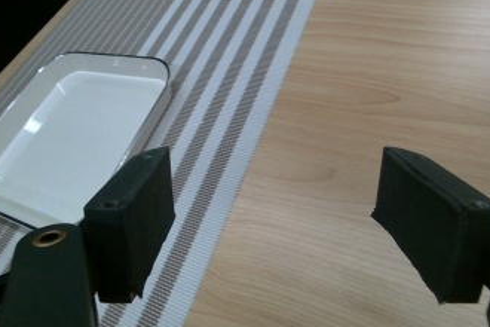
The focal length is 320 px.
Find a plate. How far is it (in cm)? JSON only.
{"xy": [77, 122], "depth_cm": 27.4}
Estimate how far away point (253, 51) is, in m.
0.263
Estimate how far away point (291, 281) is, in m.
0.165
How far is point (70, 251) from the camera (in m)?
0.059
